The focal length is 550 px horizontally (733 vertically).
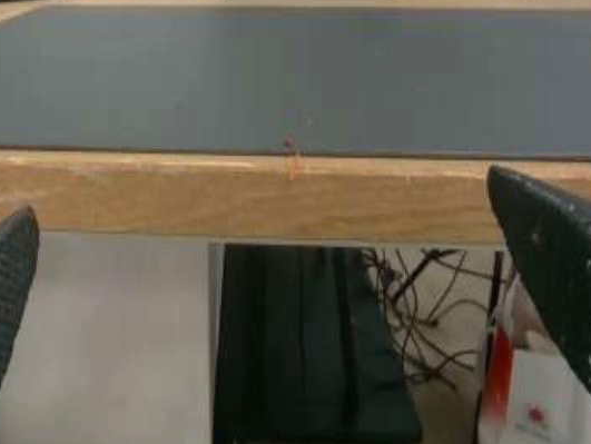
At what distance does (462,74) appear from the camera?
360 millimetres

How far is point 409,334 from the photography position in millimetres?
1384

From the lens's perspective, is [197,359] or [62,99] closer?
[62,99]

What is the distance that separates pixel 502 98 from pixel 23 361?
92.0 cm

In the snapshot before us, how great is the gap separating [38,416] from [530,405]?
845mm

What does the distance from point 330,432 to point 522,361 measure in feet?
1.217

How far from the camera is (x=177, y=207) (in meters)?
0.221

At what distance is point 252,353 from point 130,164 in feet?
3.437

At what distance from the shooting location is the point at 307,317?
1.324m

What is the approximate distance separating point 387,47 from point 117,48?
206mm

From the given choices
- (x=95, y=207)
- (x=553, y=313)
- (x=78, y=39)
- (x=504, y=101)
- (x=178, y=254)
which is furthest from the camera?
(x=178, y=254)

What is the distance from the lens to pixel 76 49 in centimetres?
38.4

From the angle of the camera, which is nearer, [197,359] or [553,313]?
[553,313]

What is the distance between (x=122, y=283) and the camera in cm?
90.2

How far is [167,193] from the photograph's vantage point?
0.218 m

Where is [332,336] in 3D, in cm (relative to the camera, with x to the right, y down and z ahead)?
(7.8, 19.2, 128.6)

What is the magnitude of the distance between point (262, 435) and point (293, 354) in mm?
184

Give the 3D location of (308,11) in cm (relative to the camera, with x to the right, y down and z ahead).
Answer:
(1.3, -16.4, 56.2)

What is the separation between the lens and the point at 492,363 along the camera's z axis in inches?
38.67

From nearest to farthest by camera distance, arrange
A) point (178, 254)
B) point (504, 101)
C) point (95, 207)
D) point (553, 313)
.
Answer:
point (553, 313)
point (95, 207)
point (504, 101)
point (178, 254)

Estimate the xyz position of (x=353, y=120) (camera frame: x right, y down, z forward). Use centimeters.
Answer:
(2.7, -3.7, 26.8)

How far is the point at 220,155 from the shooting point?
0.222 meters

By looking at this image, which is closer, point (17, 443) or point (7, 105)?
point (7, 105)
